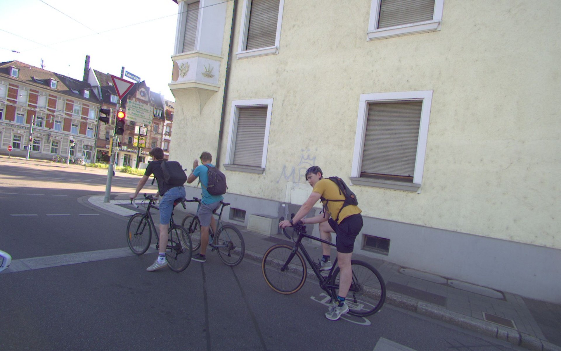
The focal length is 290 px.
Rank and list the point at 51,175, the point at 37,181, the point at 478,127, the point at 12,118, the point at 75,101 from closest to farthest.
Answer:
the point at 478,127
the point at 37,181
the point at 51,175
the point at 12,118
the point at 75,101

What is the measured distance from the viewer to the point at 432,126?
19.8 ft

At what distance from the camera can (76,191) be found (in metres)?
12.3

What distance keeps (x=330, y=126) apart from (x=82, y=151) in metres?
59.0

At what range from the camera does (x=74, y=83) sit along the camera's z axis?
53989mm

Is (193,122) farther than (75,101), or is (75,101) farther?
(75,101)

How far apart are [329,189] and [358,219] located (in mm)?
495

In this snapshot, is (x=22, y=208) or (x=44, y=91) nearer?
(x=22, y=208)

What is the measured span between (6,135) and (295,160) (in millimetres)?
55854

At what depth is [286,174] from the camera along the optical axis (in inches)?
307

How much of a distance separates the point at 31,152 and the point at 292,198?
56.3 meters

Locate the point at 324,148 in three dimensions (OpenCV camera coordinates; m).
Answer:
(1.08, -0.84, 7.23)

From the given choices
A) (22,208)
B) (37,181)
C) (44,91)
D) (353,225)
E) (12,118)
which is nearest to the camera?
(353,225)

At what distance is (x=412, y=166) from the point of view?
6.34 m

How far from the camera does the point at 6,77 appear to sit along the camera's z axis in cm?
4301

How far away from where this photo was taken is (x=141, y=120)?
10805 mm

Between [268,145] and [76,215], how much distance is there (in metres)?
5.38

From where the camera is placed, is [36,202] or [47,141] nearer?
[36,202]

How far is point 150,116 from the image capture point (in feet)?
36.3

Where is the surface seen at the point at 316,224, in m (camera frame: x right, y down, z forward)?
(0.49, 0.56, 4.07)

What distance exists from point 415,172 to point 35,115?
5950 centimetres

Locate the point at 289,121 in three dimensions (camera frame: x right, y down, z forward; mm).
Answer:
(206, -1620, 7816)

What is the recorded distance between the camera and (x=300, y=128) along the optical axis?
7.62m
